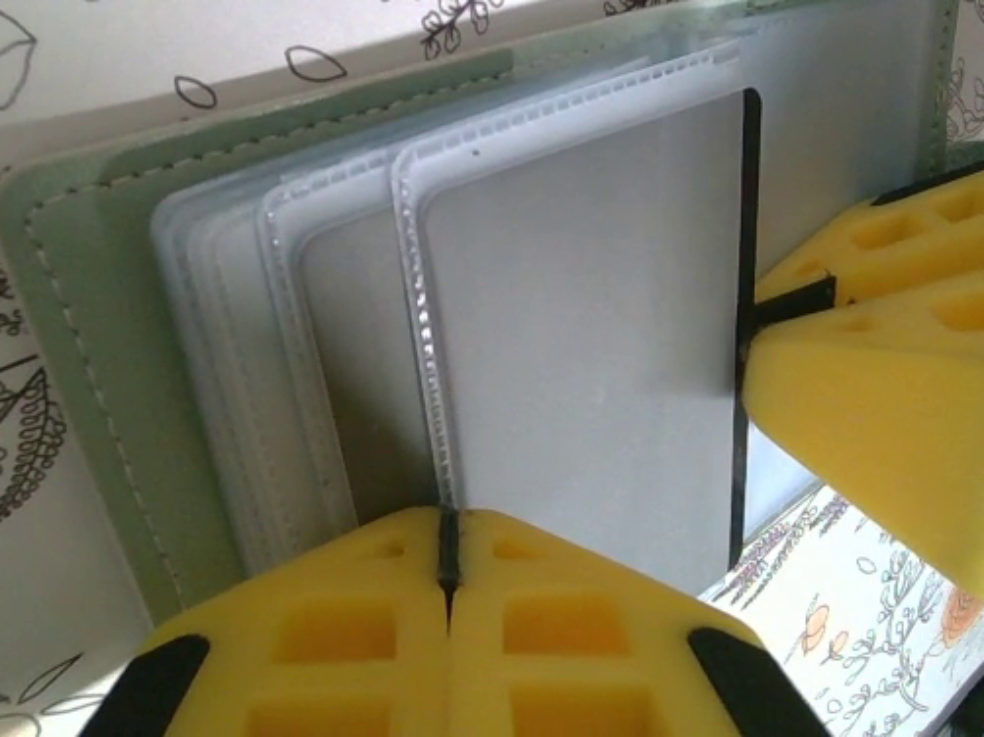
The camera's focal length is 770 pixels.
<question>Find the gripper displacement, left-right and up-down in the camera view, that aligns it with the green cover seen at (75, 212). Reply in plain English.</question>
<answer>1.4 in to the left and 1.8 in up to line up with the green cover seen at (75, 212).</answer>
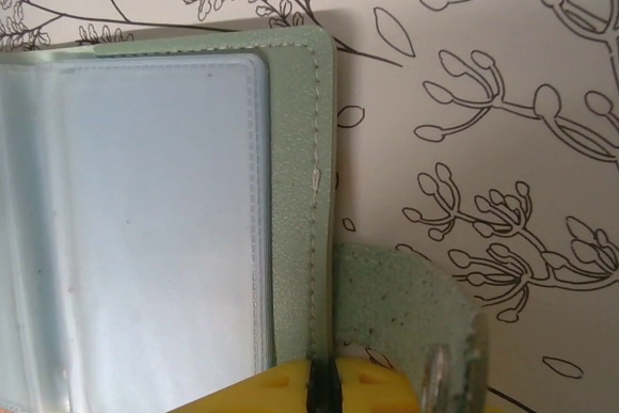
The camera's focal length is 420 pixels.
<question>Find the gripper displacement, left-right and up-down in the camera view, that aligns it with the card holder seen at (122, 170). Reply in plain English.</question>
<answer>1.9 in to the left and 1.6 in up to line up with the card holder seen at (122, 170).</answer>
